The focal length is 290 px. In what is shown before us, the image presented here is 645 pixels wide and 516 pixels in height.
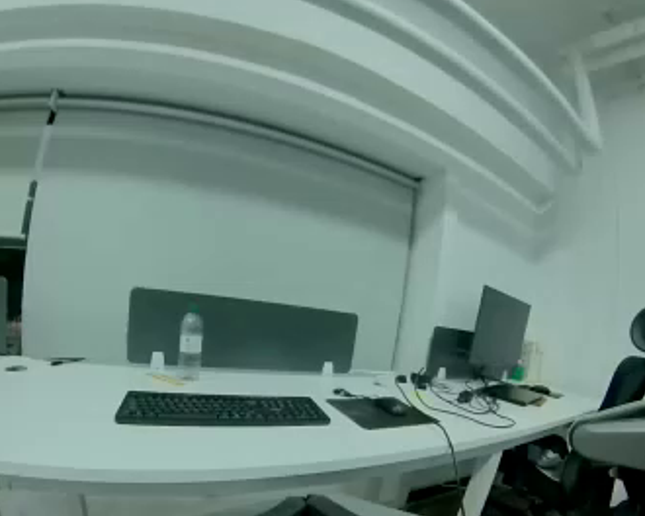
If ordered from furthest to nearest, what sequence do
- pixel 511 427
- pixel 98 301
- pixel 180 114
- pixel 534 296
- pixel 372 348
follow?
pixel 534 296 > pixel 372 348 > pixel 180 114 > pixel 98 301 > pixel 511 427

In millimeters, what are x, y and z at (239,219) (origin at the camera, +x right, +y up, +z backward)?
(-352, 172, -1274)

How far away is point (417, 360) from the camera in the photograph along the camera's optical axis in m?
1.371

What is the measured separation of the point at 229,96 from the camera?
118.2 centimetres

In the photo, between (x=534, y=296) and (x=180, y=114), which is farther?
(x=534, y=296)

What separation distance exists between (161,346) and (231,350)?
22.9 centimetres

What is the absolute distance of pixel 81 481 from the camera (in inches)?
10.11

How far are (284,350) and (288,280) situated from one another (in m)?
0.405

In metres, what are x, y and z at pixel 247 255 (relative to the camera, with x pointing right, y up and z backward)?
(-0.322, 0.019, -1.268)

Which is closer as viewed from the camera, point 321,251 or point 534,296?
point 321,251

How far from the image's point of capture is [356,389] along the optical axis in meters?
0.897

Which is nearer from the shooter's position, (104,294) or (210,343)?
(210,343)

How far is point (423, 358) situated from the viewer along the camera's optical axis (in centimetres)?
134.8

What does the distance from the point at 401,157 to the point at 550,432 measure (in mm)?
1390

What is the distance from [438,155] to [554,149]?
74.0 cm

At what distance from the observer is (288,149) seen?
4.630 feet

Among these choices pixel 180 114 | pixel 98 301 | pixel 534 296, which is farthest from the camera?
pixel 534 296

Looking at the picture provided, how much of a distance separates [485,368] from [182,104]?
1.950 metres

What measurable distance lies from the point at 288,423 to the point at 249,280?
0.796m

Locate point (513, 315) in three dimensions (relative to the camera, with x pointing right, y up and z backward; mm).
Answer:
(1021, -257, -1418)

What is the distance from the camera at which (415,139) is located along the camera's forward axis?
1.461 meters

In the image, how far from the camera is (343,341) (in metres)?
1.092

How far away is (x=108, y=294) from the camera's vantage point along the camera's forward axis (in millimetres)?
1016
